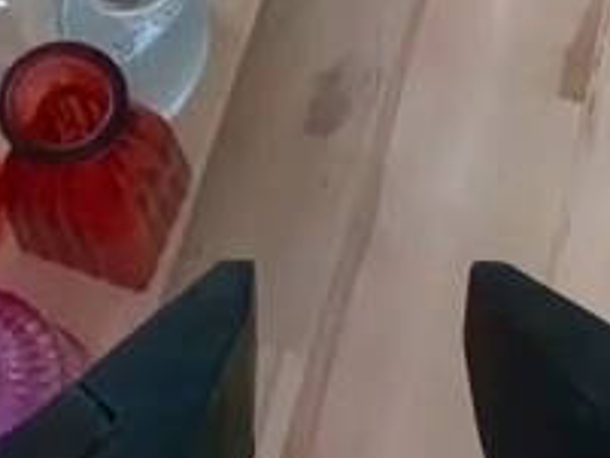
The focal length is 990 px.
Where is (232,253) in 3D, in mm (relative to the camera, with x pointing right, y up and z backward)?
(-31, -10, -422)

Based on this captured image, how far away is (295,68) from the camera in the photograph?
446mm

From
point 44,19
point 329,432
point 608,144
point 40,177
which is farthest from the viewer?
point 608,144

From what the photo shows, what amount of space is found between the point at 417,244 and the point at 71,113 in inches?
7.64

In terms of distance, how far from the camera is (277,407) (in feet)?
1.336

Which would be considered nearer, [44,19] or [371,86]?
[44,19]

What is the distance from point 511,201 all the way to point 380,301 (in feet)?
0.243

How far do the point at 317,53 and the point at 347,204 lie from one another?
0.073m

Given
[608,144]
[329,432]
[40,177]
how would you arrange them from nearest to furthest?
[40,177], [329,432], [608,144]

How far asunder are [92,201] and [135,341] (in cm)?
22.8

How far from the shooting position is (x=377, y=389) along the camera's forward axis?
412 mm

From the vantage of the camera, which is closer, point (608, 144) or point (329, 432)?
point (329, 432)

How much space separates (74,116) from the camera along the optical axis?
0.907 feet

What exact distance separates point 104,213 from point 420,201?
165 mm

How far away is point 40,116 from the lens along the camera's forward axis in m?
0.274

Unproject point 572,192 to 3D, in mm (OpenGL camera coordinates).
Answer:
(118, 17, -438)

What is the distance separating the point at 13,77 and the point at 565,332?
220 mm

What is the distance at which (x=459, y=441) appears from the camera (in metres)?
0.408

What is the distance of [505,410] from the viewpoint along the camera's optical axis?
0.309ft

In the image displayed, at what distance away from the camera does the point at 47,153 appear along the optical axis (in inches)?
10.66

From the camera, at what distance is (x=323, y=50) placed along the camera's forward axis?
1.474 feet

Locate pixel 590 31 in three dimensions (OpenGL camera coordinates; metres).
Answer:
(0.134, 0.093, -0.459)
